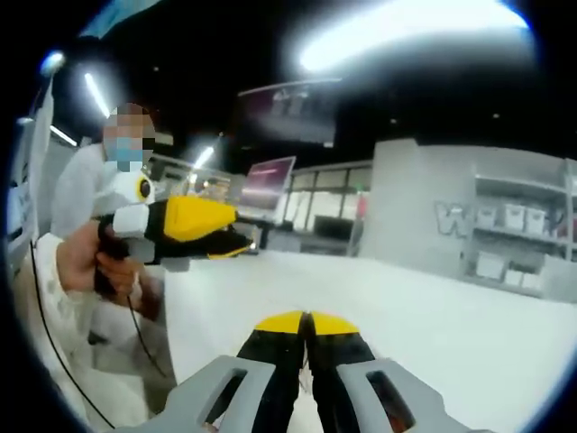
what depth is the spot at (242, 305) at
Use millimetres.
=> 245 millimetres
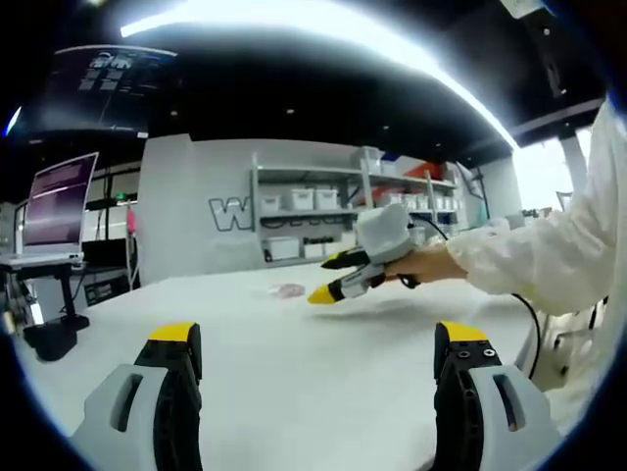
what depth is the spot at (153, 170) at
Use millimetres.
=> 2123 millimetres
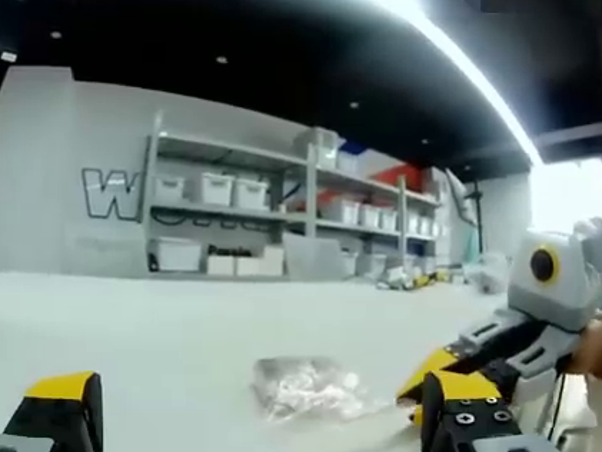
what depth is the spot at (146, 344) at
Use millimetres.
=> 306 millimetres
